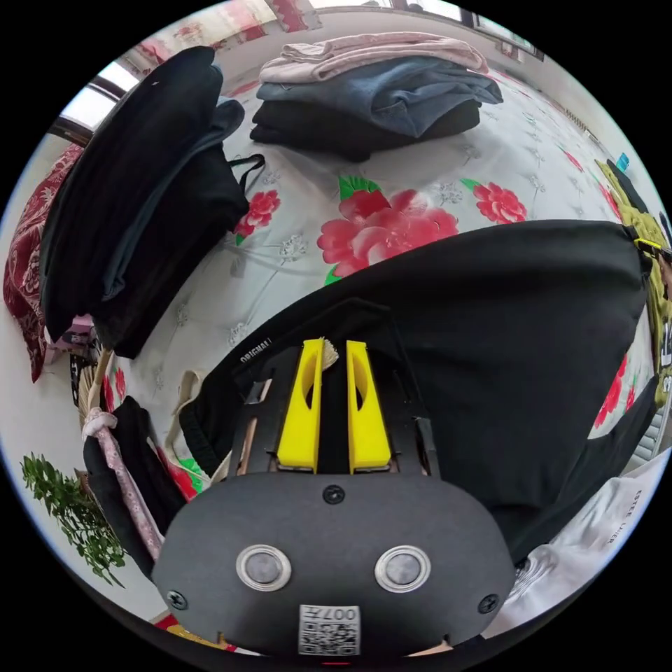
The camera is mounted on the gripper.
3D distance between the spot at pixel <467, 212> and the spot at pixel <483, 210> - 1.0 inches
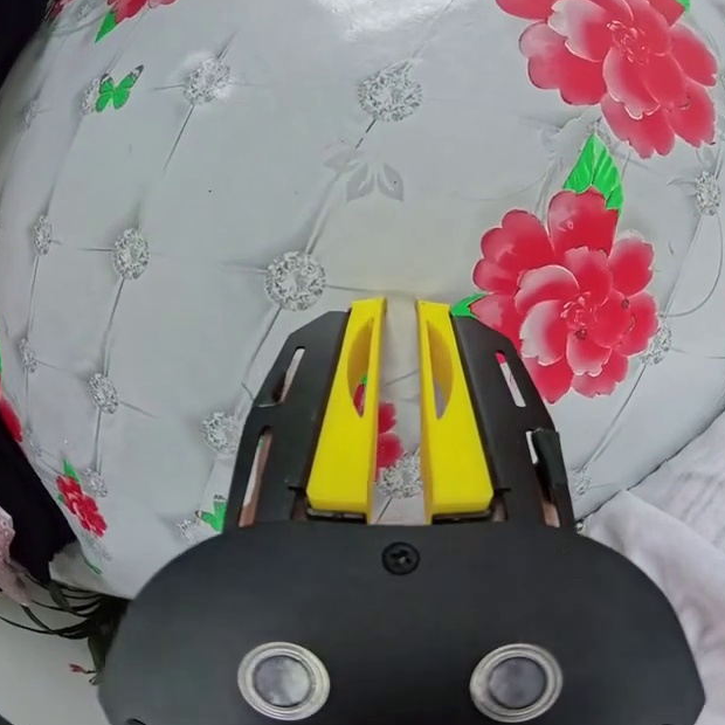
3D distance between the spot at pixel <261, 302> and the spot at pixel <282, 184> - 2.6 inches
